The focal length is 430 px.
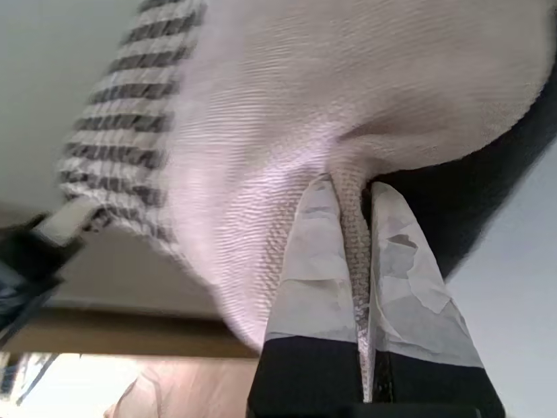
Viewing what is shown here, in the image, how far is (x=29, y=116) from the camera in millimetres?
495

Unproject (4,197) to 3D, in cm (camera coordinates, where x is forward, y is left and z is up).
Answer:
(49.7, 29.9, 1.2)

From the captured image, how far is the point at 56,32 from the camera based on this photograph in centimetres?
49.3

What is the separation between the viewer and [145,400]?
1.632 metres

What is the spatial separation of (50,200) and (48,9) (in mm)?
208

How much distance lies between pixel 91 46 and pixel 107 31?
2.6 centimetres

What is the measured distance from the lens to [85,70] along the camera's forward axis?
0.515 meters

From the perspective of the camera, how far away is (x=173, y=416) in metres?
1.454

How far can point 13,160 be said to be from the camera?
1.625 feet

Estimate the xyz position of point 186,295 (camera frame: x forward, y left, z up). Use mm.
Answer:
(656, 135, -128)

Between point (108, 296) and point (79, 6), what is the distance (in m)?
0.354

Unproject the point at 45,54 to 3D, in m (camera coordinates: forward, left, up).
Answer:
(0.491, 0.251, 0.167)

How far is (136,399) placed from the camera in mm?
1697

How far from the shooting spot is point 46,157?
20.11 inches

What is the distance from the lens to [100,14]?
51.1 cm
